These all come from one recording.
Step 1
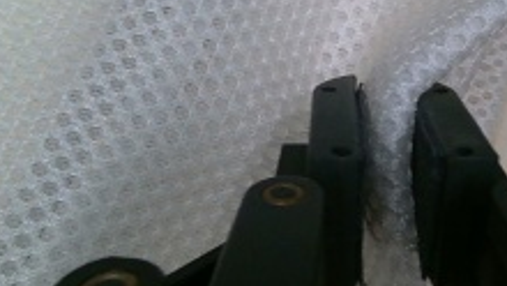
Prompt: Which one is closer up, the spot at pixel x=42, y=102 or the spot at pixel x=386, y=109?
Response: The spot at pixel x=386, y=109 is the nearer one.

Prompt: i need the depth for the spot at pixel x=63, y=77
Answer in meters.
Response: I'd say 0.129 meters.

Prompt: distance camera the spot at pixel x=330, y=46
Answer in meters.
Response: Approximately 0.116 meters.

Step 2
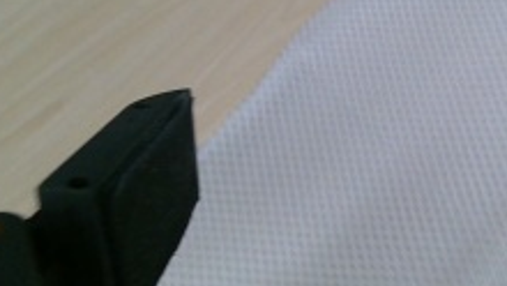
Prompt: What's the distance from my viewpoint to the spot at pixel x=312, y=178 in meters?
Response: It's about 0.224 meters away.

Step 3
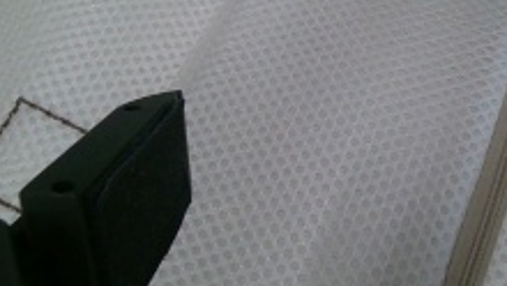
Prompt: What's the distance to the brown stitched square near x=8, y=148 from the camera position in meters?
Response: 0.184 meters.

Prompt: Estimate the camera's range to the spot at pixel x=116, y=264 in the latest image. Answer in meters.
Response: 0.078 meters, roughly.

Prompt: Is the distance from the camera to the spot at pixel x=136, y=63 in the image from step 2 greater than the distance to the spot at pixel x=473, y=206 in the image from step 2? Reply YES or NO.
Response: YES

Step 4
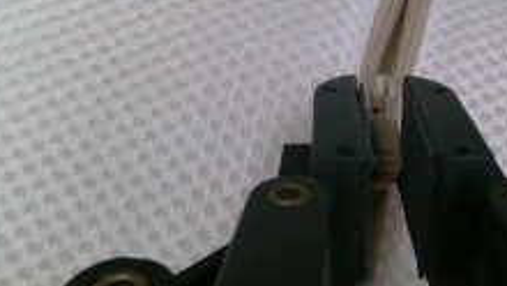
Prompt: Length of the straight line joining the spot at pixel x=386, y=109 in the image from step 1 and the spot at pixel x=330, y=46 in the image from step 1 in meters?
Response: Straight line: 0.028 meters.

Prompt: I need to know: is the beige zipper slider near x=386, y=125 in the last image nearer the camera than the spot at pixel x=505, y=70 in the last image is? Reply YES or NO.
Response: YES

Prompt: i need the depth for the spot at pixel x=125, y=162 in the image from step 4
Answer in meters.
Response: 0.119 meters or so.

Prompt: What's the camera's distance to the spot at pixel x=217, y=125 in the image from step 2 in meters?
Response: Estimated at 0.248 meters.

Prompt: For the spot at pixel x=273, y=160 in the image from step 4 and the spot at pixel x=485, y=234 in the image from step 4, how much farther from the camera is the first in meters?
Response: That's about 0.052 meters.

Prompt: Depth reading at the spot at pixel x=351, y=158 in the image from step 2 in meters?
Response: Depth: 0.223 meters.

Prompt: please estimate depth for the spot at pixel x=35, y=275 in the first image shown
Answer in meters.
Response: Close to 0.114 meters.

